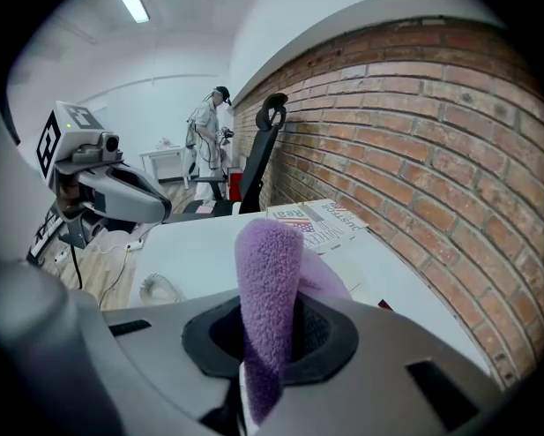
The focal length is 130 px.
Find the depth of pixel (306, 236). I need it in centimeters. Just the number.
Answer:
27.5
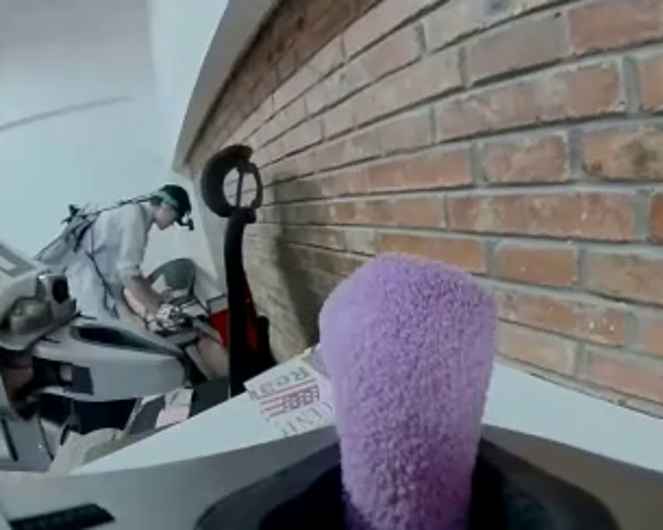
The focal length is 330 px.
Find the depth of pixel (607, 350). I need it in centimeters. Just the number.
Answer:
26.7
